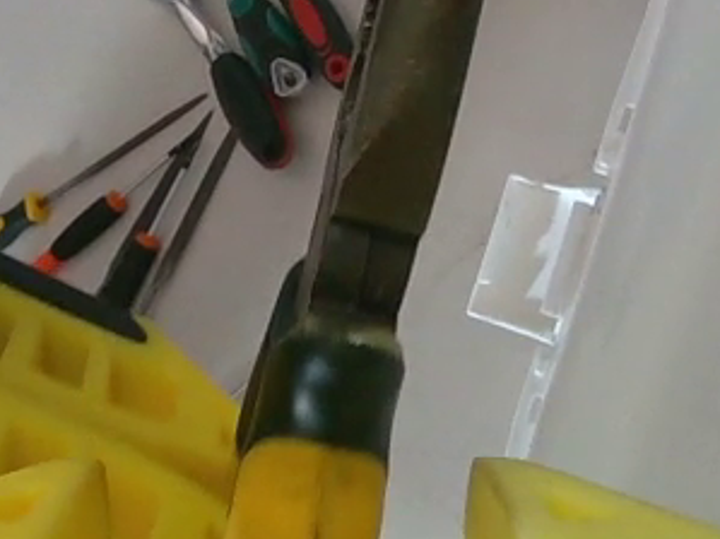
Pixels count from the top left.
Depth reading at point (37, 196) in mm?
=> Approx. 475 mm
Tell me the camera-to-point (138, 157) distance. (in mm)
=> Approx. 448 mm
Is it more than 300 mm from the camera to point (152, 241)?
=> Yes
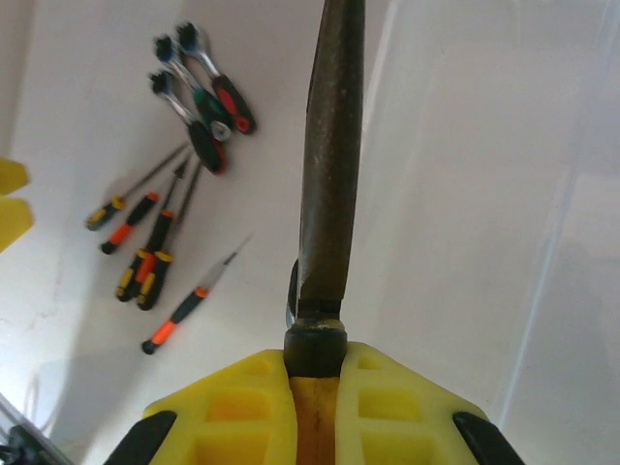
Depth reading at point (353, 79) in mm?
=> Approx. 80 mm
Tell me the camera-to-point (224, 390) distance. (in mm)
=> Approx. 71 mm
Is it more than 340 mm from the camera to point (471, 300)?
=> No
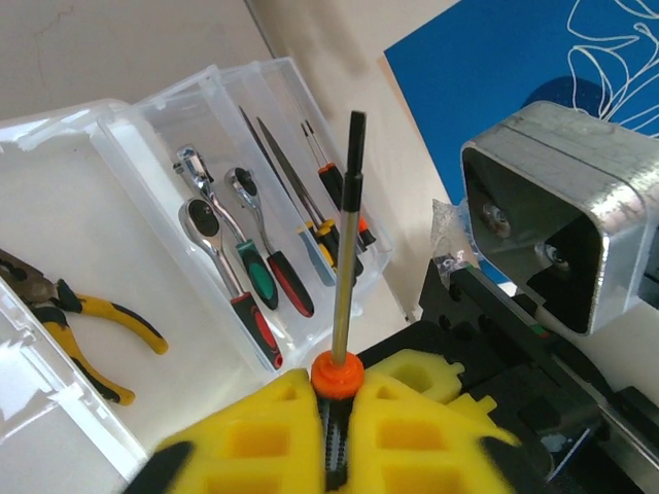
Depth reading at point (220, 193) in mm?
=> Approx. 340 mm
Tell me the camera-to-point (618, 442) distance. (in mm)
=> Approx. 108 mm
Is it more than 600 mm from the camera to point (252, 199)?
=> No
